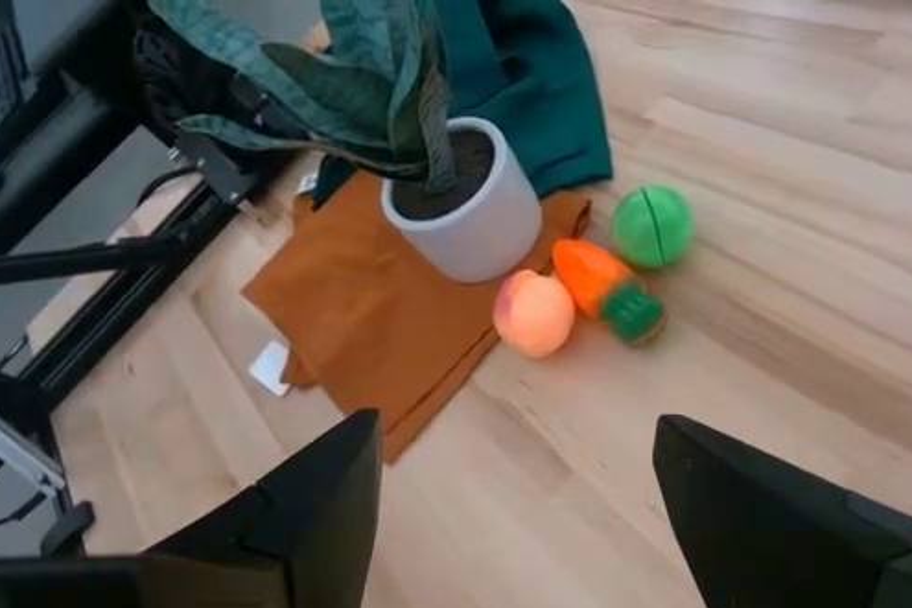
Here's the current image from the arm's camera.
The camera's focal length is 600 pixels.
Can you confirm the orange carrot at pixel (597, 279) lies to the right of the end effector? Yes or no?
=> Yes
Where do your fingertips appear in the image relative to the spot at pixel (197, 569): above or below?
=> Above
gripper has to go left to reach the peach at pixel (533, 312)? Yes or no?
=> No
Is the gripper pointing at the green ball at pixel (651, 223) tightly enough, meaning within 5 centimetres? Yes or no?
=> No
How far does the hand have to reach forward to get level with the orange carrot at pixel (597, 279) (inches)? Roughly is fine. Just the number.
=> 10
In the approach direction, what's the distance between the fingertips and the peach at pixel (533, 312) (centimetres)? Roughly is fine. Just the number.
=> 25
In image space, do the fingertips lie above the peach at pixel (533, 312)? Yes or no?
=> No
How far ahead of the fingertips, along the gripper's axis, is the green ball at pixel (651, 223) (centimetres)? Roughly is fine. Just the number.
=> 26
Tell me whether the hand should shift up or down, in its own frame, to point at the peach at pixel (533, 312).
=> down
